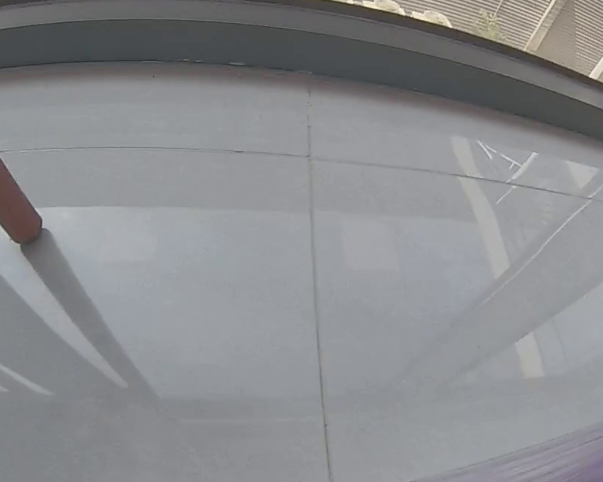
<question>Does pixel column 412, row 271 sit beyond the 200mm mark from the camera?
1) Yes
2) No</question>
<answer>1</answer>
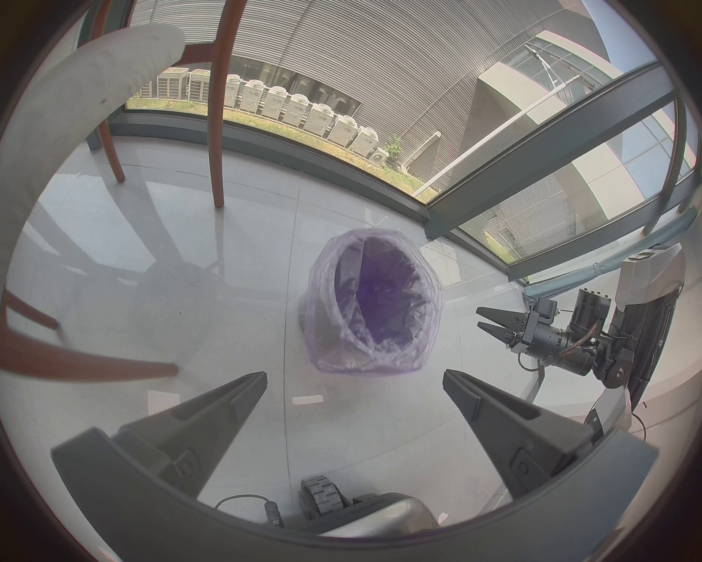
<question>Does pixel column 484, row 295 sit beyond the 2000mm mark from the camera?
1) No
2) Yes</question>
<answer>1</answer>
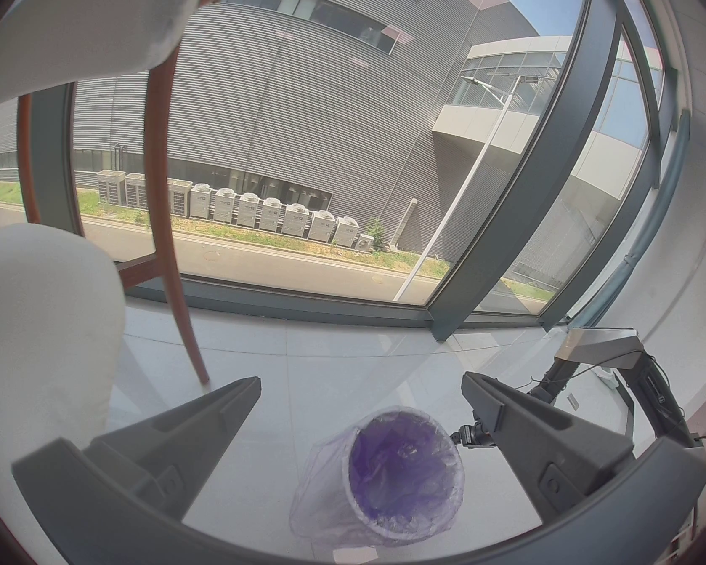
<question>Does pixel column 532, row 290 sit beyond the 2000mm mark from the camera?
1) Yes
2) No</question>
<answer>2</answer>
